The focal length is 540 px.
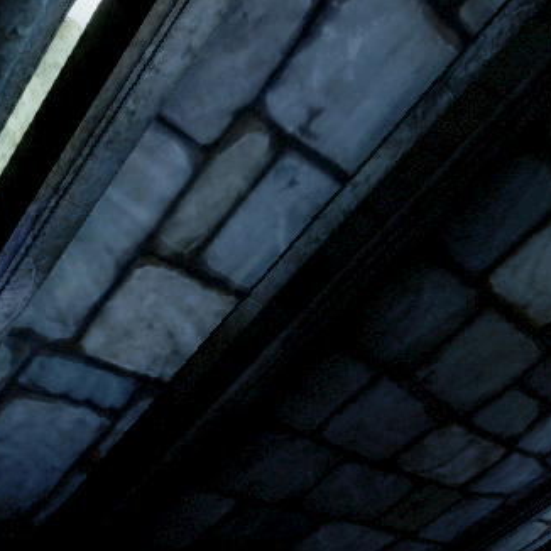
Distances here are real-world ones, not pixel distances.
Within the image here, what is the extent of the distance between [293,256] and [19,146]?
977 millimetres

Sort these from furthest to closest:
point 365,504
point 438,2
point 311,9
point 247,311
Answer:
1. point 365,504
2. point 247,311
3. point 438,2
4. point 311,9

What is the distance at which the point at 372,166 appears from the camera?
1604 mm

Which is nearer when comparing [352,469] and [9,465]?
[9,465]

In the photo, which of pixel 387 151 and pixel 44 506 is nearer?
pixel 387 151

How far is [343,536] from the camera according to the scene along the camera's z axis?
3023 mm

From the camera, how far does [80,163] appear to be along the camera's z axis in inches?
51.7

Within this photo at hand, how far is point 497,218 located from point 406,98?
62 centimetres

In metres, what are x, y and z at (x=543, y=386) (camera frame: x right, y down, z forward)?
(1.27, 0.55, 2.72)

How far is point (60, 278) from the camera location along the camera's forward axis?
1464 millimetres

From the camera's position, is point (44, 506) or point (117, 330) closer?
point (117, 330)

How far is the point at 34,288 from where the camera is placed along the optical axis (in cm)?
143

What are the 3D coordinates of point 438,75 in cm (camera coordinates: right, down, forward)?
(42, -52, 153)

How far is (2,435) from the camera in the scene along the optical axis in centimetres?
172

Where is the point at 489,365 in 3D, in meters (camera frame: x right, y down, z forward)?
(0.92, 0.41, 2.46)

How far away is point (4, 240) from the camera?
141cm

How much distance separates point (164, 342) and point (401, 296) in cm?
86

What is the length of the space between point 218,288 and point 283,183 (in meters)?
0.38

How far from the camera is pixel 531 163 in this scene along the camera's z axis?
1823 mm

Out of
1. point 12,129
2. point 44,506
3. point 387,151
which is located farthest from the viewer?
point 12,129

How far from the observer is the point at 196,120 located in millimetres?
1356

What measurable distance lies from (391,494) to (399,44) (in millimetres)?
2299

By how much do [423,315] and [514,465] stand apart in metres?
1.64
